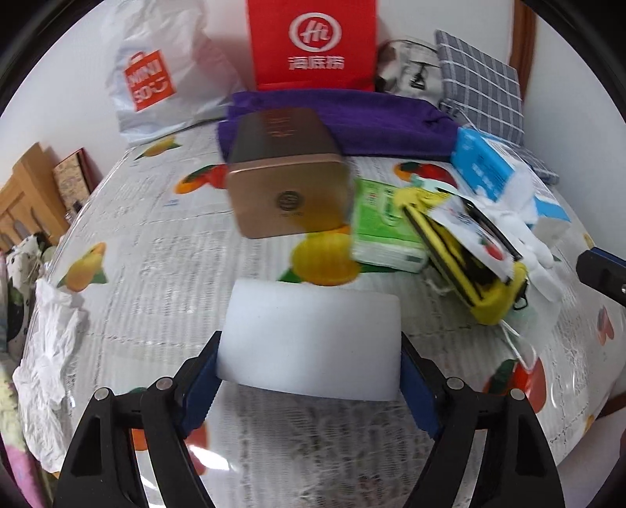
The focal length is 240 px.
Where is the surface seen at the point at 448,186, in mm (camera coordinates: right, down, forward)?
(136, -82, 195)

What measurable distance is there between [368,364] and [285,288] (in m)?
0.047

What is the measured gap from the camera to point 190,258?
0.562ft

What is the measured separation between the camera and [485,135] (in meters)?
0.205

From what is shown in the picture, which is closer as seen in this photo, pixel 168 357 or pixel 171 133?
pixel 168 357

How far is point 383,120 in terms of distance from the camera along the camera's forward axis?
320 mm

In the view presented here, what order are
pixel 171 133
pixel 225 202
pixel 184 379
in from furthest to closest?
pixel 171 133 → pixel 225 202 → pixel 184 379

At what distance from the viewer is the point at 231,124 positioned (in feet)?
0.691

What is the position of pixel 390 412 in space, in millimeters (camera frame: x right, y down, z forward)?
(45, 78, 111)

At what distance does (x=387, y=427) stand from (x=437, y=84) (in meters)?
0.542

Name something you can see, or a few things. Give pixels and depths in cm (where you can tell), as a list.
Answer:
- white plastic bag (156,74)
- white foam sponge block (309,336): 9.3 cm
- green tissue pack (383,230): 15.0 cm
- gold tin (289,183): 14.6 cm

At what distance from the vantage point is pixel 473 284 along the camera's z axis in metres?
0.112

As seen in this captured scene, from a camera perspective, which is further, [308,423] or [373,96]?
[373,96]

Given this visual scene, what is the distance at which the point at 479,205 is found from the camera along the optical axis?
0.168 metres

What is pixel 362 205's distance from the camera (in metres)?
0.161

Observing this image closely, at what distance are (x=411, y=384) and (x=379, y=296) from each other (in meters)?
0.041

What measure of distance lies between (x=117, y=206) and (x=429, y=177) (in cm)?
37.5

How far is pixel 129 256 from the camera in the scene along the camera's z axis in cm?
17.4
